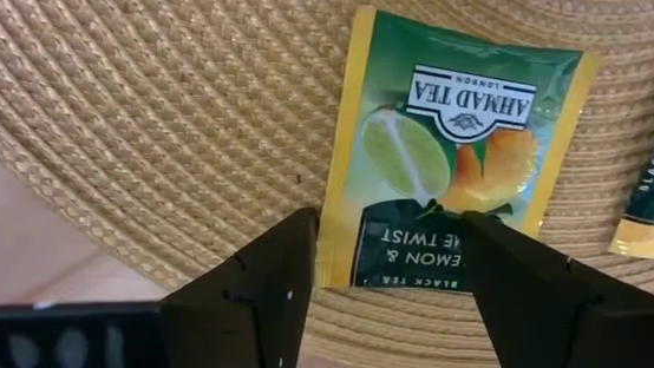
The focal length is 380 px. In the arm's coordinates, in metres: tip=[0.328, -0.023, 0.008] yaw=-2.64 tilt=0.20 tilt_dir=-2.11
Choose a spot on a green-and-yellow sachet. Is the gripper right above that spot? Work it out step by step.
Green-and-yellow sachet: pixel (449, 184)
Spot straight below the gripper: (391, 225)
Error right in the picture ≈ 0.015 m
Error up in the picture ≈ 0.013 m
Picture right, in the arm's axes = (cos(yaw), sin(yaw)) = (cos(-2.64), sin(-2.64)) = (-0.877, -0.481)
Picture up, in the arm's axes = (-sin(yaw), cos(yaw)) = (0.481, -0.877)
Move = error right × picture right + error up × picture up = 0.015 × (-0.877, -0.481) + 0.013 × (0.481, -0.877) = (-0.007, -0.019) m
New position = tip + move = (0.328, -0.023) + (-0.007, -0.019) = (0.321, -0.042) m
Length of the move = √((-0.007)² + (-0.019)²) = 0.02025 m
Lined up (within 0.02 m)? 0.02025 ≥ 0.02, so no
